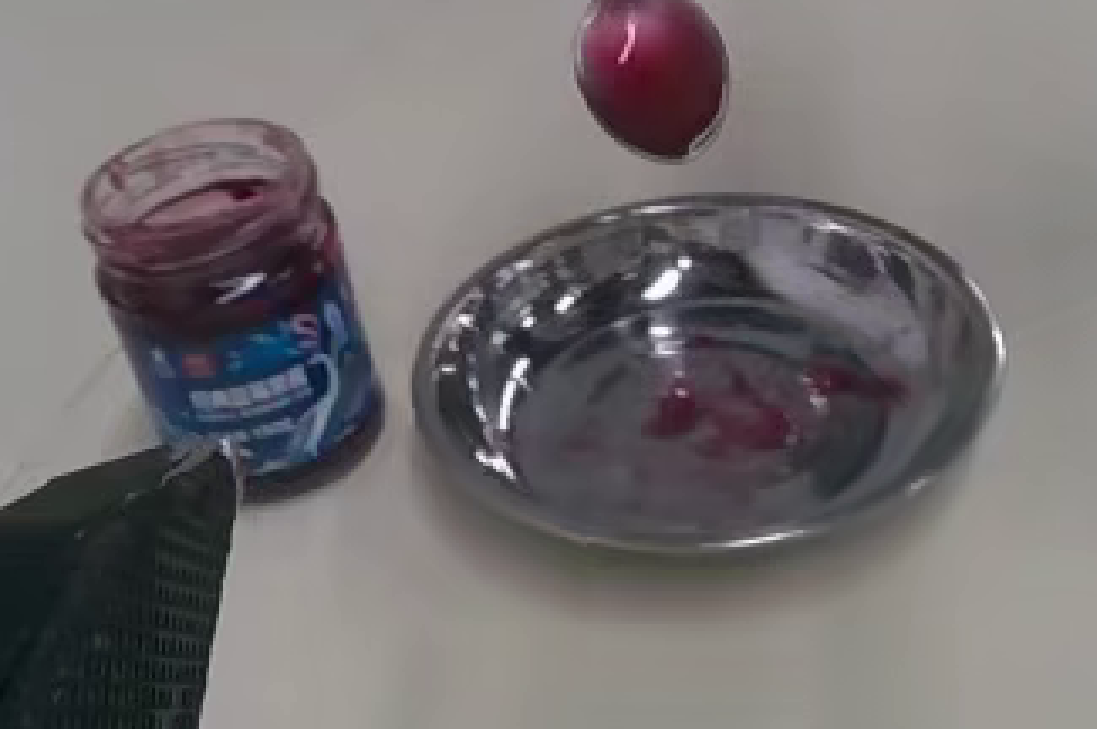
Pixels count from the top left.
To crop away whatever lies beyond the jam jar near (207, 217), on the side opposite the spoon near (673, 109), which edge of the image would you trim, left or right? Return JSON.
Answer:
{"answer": "left"}
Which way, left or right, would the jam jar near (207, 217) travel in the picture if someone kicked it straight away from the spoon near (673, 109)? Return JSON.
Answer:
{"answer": "left"}
